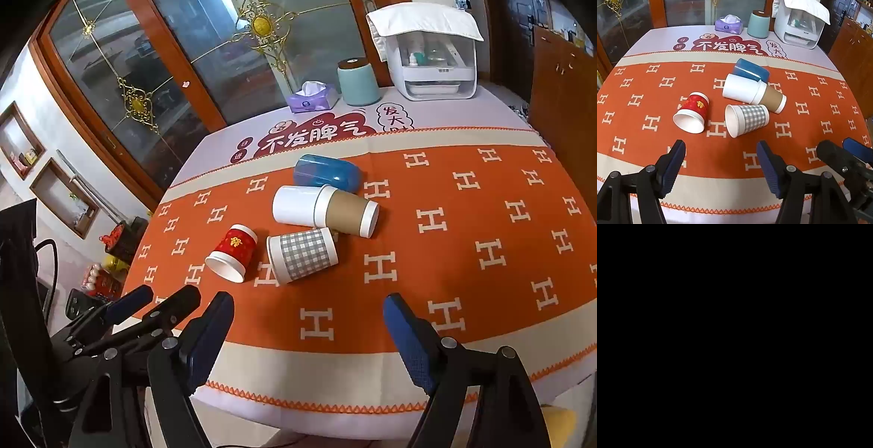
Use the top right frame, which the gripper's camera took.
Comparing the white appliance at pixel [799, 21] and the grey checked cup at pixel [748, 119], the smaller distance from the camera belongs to the grey checked cup.
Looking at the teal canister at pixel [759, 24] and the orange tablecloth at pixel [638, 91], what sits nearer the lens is the orange tablecloth.
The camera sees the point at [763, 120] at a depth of 308 millimetres.
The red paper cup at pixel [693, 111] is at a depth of 275 millimetres.
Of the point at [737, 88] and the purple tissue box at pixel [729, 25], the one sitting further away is the purple tissue box at pixel [729, 25].
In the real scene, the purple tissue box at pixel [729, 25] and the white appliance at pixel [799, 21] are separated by 388 millimetres, point to point.
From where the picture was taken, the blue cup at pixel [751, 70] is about 387 millimetres away.
